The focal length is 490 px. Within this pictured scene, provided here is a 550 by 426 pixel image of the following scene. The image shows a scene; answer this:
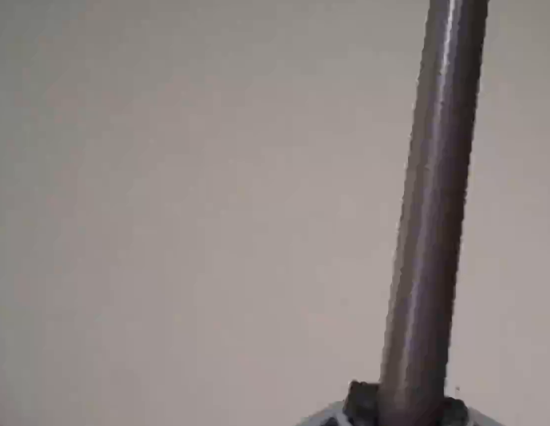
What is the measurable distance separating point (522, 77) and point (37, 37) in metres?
0.864

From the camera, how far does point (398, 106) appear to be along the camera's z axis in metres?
0.770

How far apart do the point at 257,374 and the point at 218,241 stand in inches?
6.34

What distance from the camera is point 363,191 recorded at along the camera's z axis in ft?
2.177

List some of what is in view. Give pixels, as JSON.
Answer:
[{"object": "shoehorn", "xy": [439, 139]}]

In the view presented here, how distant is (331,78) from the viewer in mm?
767

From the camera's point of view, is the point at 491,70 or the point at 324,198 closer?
the point at 324,198

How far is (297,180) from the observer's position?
0.651 m

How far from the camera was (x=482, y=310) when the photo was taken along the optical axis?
601 millimetres

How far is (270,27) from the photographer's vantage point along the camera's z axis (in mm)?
800

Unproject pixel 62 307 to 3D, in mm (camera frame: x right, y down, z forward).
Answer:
(-215, 92, 514)

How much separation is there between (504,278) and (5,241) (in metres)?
0.616

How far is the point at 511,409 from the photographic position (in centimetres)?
52.6

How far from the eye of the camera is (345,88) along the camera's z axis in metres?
0.763

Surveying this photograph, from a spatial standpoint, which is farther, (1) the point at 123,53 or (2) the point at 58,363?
(1) the point at 123,53

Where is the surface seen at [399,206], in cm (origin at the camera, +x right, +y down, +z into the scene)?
(16.7, -1.3, 66.1)

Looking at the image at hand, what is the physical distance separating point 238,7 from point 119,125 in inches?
11.90
